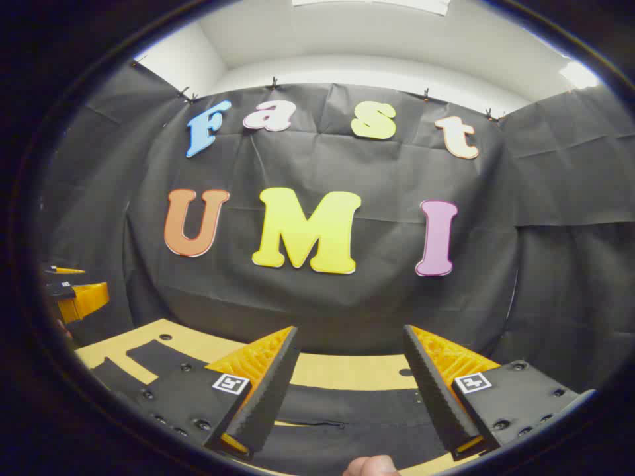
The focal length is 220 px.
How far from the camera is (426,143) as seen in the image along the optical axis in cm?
73.6

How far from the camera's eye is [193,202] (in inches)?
27.96

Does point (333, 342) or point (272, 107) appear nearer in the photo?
point (333, 342)

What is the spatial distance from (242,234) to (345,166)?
1.481ft

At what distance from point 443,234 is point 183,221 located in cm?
96.1

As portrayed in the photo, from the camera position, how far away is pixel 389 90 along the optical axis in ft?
2.613

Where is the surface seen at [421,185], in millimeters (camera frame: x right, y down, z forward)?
(382, -228, 702)

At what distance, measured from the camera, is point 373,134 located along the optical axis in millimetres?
759

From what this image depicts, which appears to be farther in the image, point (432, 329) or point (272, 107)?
point (272, 107)

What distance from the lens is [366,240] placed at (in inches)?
26.46

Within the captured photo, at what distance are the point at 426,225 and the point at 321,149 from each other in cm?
50.4

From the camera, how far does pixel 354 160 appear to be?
730mm

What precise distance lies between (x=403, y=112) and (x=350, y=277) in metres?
0.870

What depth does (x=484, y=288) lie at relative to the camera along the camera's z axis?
24.37 inches

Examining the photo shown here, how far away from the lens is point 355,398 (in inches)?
14.84

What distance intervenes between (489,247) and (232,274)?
0.981 metres

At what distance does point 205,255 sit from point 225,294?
17.4cm

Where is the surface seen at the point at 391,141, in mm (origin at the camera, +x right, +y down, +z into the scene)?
(283, -449, 743)

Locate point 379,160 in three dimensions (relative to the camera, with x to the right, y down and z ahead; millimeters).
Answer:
(223, -333, 728)

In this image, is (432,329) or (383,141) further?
(383,141)

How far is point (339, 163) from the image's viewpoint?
28.67 inches
